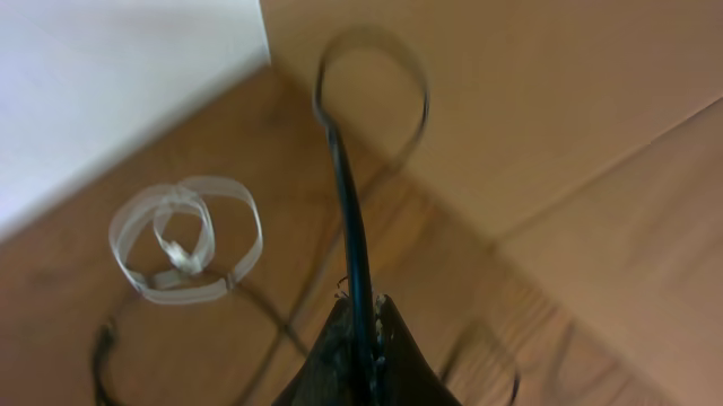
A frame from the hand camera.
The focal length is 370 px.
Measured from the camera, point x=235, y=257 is 45.0 cm away.
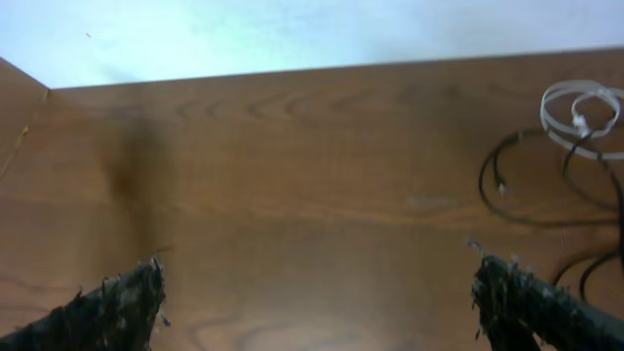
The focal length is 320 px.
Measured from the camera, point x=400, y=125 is 61.6 cm away.
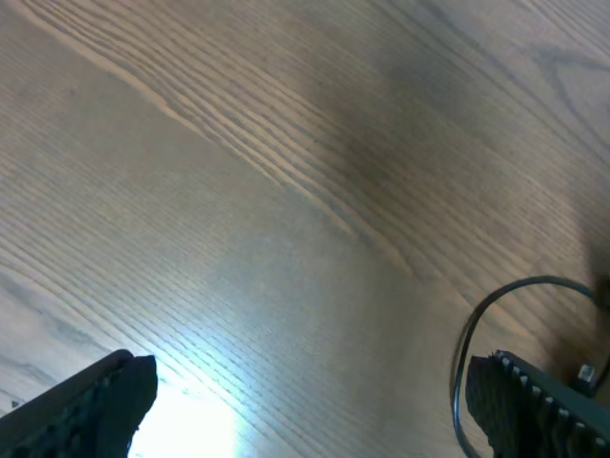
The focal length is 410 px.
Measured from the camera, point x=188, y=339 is 34.5 cm away.
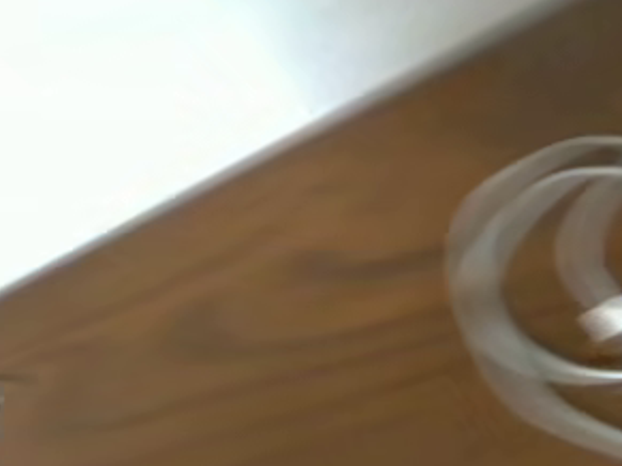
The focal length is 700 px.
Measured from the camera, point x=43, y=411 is 35.7 cm away.
